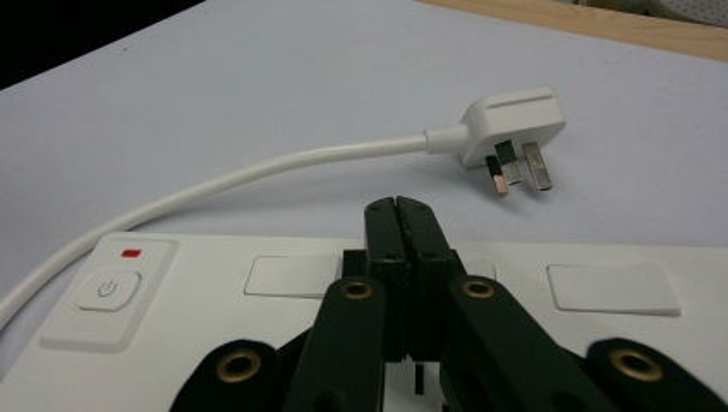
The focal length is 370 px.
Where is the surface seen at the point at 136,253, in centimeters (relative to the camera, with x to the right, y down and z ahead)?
(-7.6, 1.6, 12.4)

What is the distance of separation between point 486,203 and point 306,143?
3.77 inches

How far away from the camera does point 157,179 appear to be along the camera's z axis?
0.622ft

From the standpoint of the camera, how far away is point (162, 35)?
0.313 m

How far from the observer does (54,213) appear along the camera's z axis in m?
0.181

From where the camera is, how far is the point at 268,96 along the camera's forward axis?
0.754 ft

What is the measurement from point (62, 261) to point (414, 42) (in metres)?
0.234

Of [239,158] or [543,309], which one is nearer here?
[543,309]

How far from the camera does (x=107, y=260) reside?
12.3 cm

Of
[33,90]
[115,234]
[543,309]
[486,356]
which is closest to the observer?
[486,356]

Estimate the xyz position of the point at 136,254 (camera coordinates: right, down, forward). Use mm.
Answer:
(-75, 16, 123)

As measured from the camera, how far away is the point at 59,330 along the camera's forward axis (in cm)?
10.8

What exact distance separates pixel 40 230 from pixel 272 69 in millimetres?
159

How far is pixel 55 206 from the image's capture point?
18.4 cm

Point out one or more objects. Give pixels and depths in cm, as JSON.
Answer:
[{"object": "white three-pin plug", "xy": [512, 131], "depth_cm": 13.9}]

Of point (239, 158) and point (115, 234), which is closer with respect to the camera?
point (115, 234)

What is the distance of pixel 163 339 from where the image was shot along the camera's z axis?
0.342 feet

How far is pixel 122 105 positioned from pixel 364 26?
0.177 m
